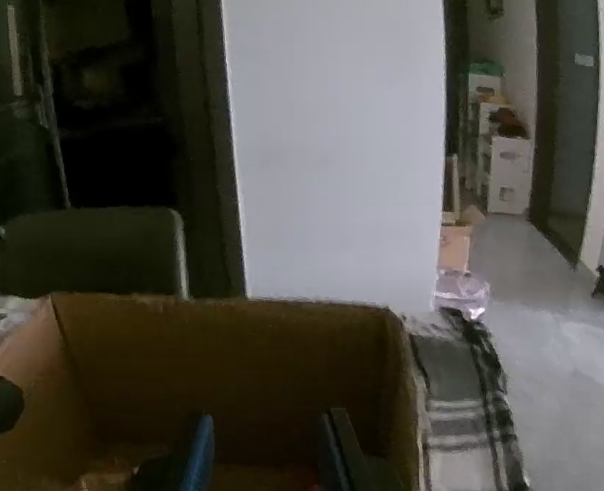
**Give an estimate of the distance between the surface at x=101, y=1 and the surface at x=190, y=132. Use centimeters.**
59 cm

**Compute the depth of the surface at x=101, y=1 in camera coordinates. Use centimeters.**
129 cm

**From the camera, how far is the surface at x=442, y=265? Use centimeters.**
176 cm

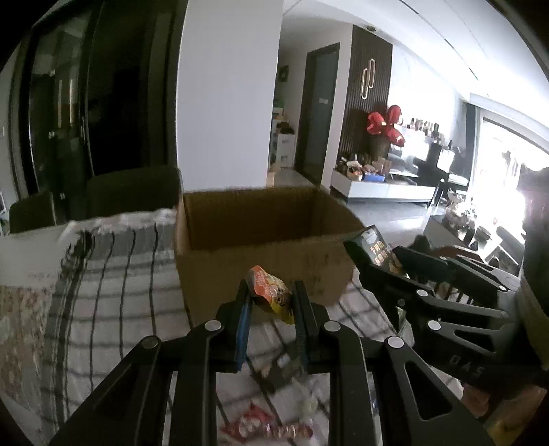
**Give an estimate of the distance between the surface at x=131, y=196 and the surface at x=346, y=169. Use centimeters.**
214 cm

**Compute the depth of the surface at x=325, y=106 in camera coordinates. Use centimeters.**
247 cm

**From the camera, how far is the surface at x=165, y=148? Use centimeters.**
116 cm

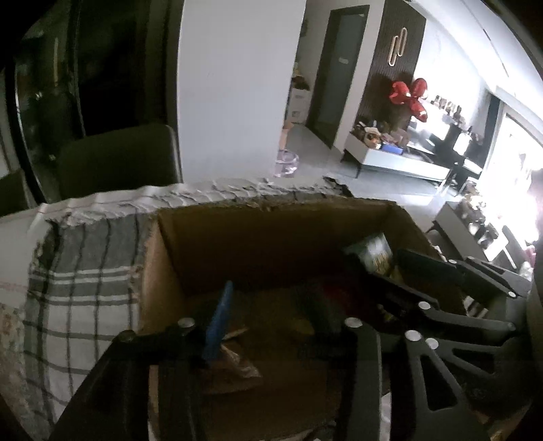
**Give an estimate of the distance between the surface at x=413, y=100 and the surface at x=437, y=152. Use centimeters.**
133 cm

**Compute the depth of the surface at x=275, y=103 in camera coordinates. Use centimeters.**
101 cm

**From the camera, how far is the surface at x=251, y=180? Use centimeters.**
44 cm

